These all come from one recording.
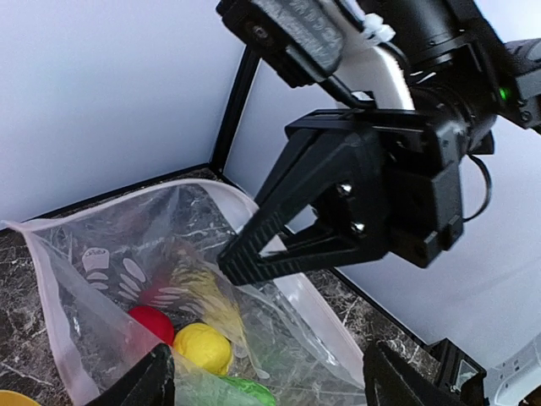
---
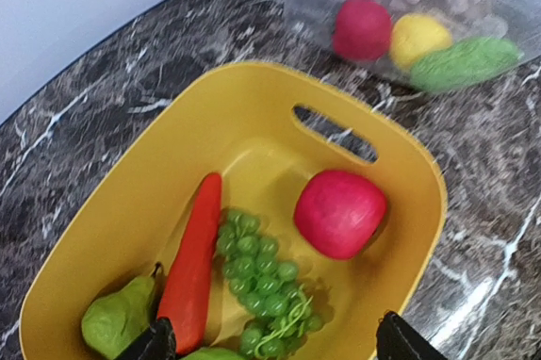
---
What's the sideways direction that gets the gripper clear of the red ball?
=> Left.
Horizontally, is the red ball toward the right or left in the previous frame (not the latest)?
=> Left.
